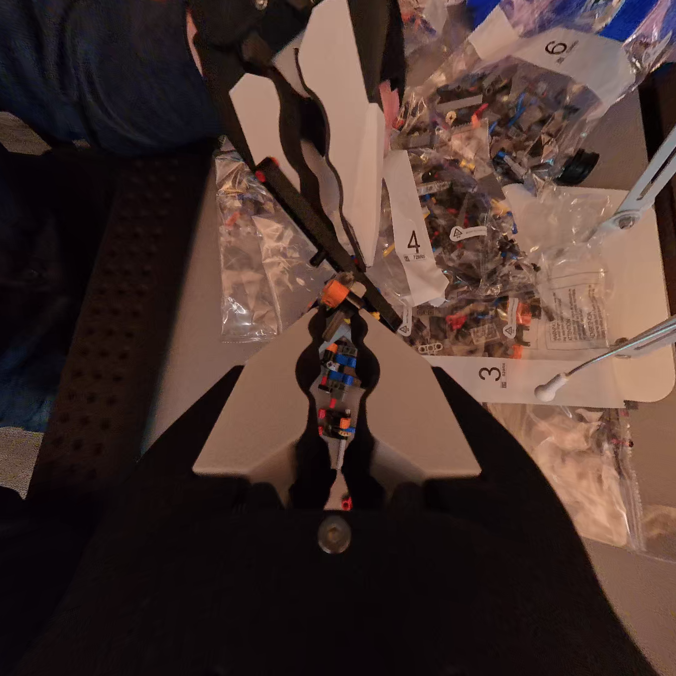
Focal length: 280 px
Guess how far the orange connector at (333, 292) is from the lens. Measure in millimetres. 123mm
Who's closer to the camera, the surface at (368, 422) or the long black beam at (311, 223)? the surface at (368, 422)
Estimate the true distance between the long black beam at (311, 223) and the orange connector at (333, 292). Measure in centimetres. 3.7cm
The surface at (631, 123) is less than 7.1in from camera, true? no
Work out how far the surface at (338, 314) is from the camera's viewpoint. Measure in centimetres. 12.7cm
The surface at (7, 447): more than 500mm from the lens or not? yes
